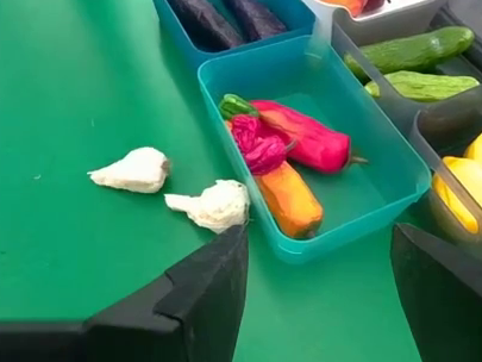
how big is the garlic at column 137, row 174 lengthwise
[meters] About 0.060 meters
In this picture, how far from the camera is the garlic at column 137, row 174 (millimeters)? About 318 millimeters
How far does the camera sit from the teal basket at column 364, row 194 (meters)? About 0.346 meters
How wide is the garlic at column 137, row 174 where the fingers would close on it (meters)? About 0.031 meters
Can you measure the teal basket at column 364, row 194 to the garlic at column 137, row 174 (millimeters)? About 195 millimeters
